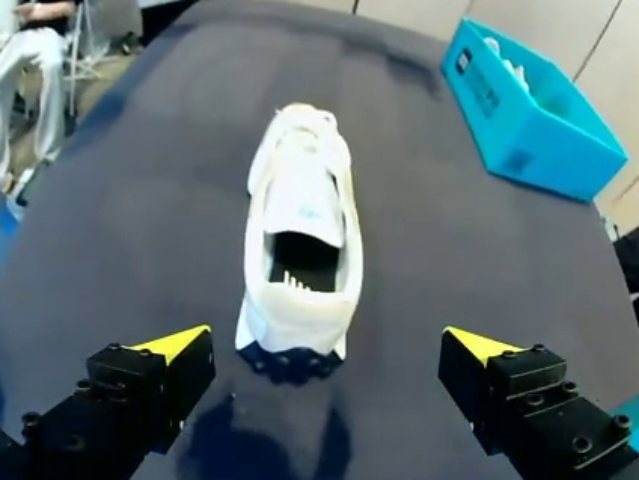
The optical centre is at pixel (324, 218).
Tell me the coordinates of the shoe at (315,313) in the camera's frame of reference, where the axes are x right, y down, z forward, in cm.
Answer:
[-0.7, 5.3, 17.0]
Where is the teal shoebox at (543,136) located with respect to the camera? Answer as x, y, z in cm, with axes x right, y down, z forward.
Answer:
[32.6, -12.2, 39.0]
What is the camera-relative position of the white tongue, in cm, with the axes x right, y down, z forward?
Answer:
[-1.9, -1.0, 23.3]
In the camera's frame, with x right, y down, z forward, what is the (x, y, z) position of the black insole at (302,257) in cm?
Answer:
[-2.3, 3.4, 27.3]
